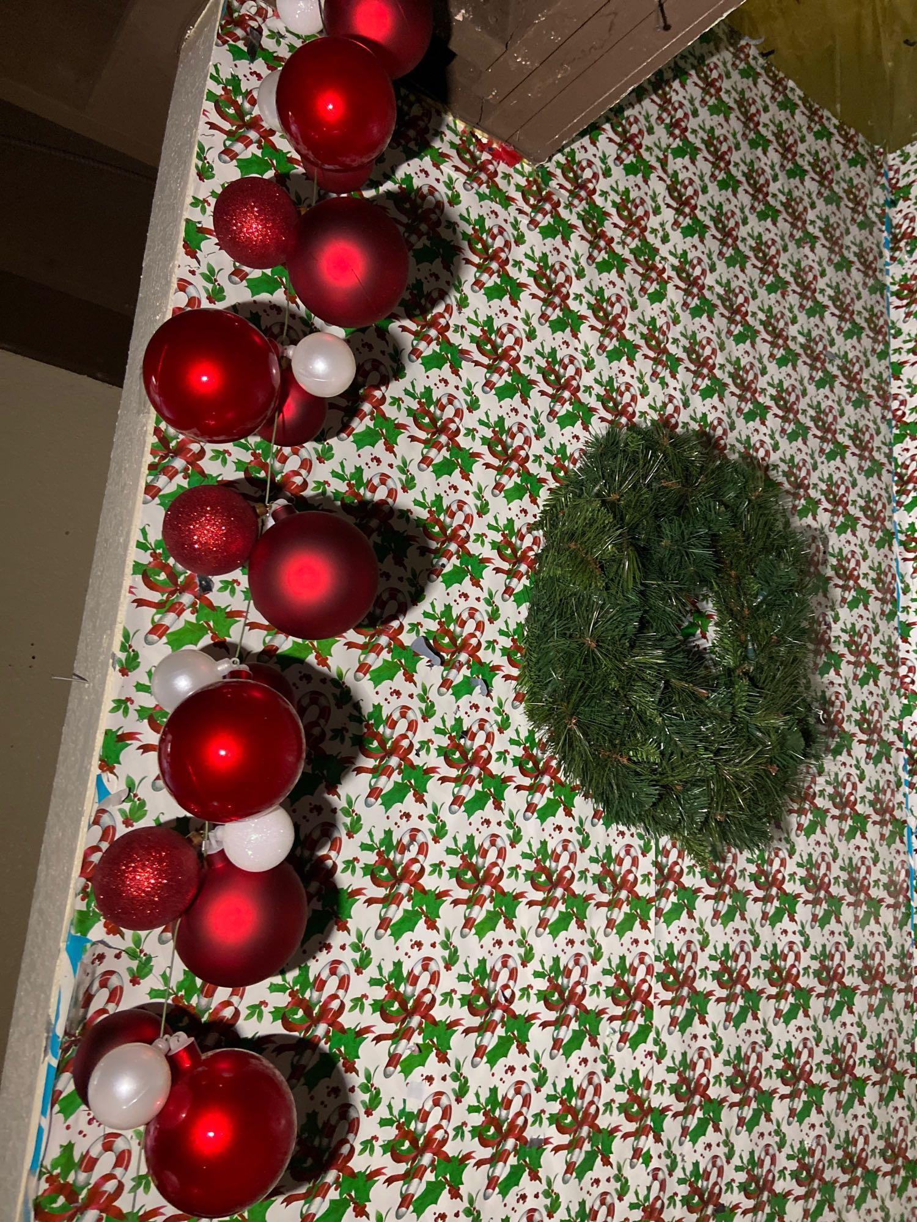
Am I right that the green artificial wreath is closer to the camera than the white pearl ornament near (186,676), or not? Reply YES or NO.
NO
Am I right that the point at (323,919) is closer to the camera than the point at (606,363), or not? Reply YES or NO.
YES
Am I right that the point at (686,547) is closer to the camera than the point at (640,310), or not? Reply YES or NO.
YES
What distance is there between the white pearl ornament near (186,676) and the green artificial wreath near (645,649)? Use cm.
32.7
